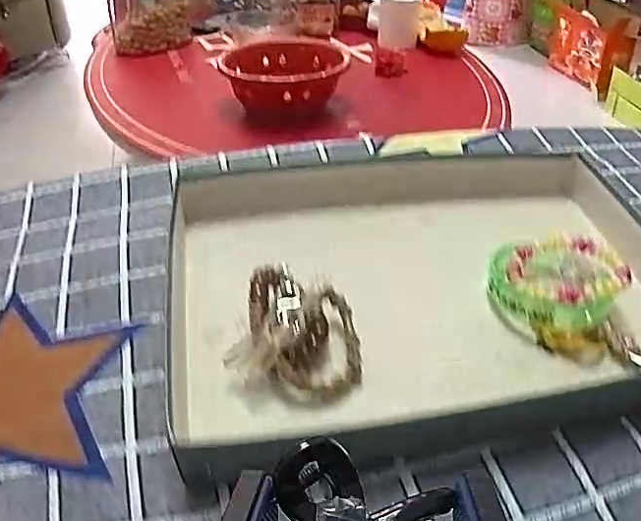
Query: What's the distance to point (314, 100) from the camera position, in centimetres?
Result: 79.4 cm
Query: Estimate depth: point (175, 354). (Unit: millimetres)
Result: 276 mm
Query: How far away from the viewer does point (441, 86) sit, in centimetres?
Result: 93.4 cm
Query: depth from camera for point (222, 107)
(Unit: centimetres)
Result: 85.7 cm
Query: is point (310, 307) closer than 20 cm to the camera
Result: no
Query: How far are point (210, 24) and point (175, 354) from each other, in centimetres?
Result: 104.8 cm
